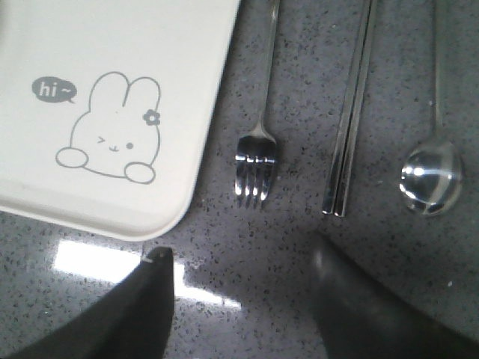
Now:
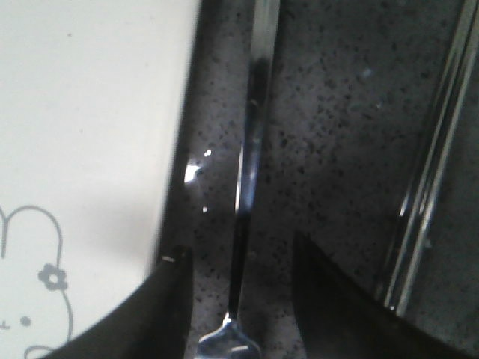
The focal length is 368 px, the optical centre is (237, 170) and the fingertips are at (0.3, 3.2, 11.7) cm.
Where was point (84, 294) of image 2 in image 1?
[169, 126]
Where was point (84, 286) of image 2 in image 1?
[169, 122]
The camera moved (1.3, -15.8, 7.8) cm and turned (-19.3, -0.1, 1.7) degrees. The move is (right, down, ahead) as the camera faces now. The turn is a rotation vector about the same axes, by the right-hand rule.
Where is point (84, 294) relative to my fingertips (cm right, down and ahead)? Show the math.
Same point in image 1: (169, 126)
Lens distortion: small
With the camera's turn undone = (169, 126) rotated by (19.3, 0.1, -1.7) degrees = (159, -8)
Disparity in y = -8 - 294 = -302 px
Pixels from centre = -8 - 170 = -178 px
Depth = (focal length * move down - pixels from centre * move ahead) / disparity = (368 * (-15.8) - (-178) * 7.8) / (-302) = (-5814.4 - (-1388.4)) / (-302) = -4426 / (-302) = 14.7 cm
Right of the camera = (x - centre x) * depth / focal length = (84 - 237) * 14.7 / 368 = -6.1 cm
Down from the camera = (y - centre y) * depth / focal length = (294 - 170) * 14.7 / 368 = 5.0 cm
From the fingertips = (right, down, depth) - fingertips = (-6.1, 5.0, 14.7) - (0.3, 3.2, 11.7) = (-6.4, 1.8, 3.0) cm
Between the fingers? no
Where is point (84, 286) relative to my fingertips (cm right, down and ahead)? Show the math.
Same point in image 1: (169, 122)
Lens distortion: small
With the camera's turn undone = (169, 122) rotated by (19.3, 0.1, -1.7) degrees = (159, -13)
Disparity in y = -13 - 286 = -299 px
Pixels from centre = -13 - 170 = -183 px
Depth = (focal length * move down - pixels from centre * move ahead) / disparity = (368 * (-15.8) - (-183) * 7.8) / (-299) = (-5814.4 - (-1427.4)) / (-299) = -4387 / (-299) = 14.7 cm
Right of the camera = (x - centre x) * depth / focal length = (84 - 237) * 14.7 / 368 = -6.1 cm
Down from the camera = (y - centre y) * depth / focal length = (286 - 170) * 14.7 / 368 = 4.6 cm
From the fingertips = (right, down, depth) - fingertips = (-6.1, 4.6, 14.7) - (0.3, 3.2, 11.7) = (-6.4, 1.4, 3.0) cm
Between the fingers? no
